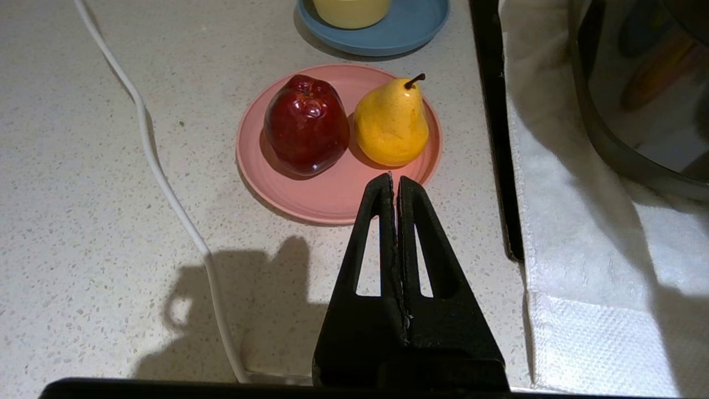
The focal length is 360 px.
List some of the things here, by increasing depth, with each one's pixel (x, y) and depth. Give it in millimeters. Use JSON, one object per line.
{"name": "metal pot", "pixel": [641, 67], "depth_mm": 268}
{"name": "red apple", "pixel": [306, 126], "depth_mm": 289}
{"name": "white paper towel", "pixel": [617, 270], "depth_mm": 293}
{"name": "yellow pear", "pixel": [391, 129], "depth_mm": 310}
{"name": "pink plate", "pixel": [333, 196], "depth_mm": 332}
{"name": "blue plate", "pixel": [408, 25], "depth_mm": 448}

